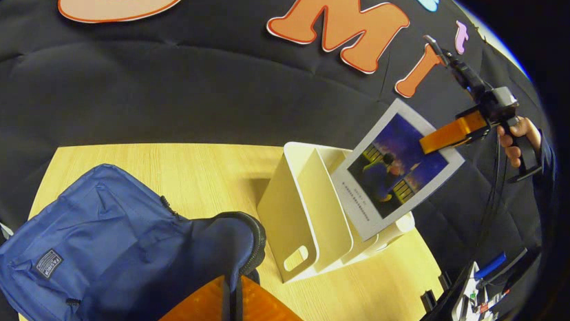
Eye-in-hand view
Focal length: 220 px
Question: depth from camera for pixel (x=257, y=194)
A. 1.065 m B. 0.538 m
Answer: B

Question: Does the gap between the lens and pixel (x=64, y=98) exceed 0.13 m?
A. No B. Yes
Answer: B

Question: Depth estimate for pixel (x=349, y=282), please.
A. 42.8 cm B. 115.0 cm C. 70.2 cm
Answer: A

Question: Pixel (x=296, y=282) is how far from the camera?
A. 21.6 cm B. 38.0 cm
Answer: B

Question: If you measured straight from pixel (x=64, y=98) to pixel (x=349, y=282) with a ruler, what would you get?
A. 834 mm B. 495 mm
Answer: A

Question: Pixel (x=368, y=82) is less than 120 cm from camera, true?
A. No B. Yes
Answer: B

